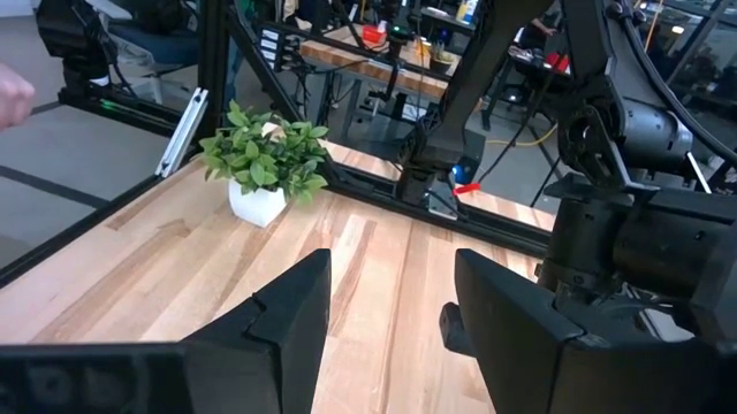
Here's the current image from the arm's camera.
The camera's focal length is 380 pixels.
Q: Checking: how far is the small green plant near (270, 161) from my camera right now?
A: 16.9 inches.
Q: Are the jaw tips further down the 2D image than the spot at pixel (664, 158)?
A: Yes.
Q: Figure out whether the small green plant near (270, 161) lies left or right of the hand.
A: Left.
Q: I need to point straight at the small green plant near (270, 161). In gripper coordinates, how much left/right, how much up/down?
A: Left by 4.7 inches; down by 1.9 inches.
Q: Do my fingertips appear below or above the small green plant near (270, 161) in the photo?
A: Below.
